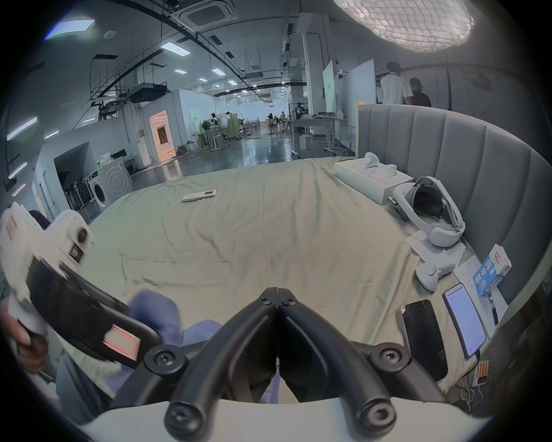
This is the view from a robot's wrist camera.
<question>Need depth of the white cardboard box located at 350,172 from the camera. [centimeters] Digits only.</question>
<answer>57.8</answer>
